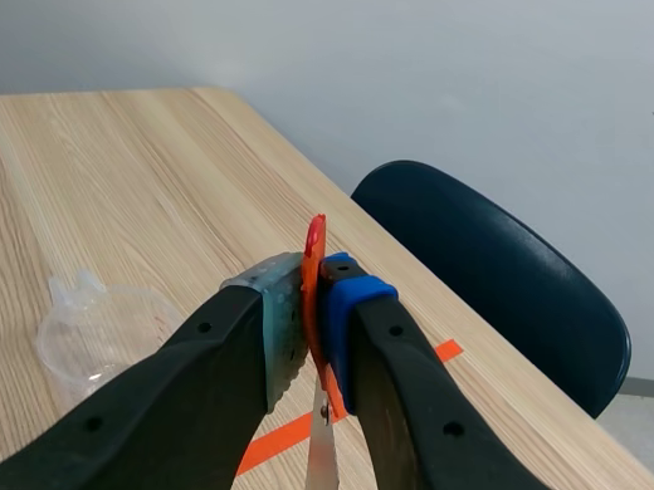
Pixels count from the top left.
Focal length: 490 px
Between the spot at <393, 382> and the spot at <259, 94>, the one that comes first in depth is the spot at <393, 382>.
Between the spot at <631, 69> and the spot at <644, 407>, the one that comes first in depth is the spot at <631, 69>.
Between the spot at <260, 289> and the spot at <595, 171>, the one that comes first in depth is the spot at <260, 289>.
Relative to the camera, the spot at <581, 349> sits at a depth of 21 in.
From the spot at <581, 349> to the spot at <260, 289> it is 21 in.
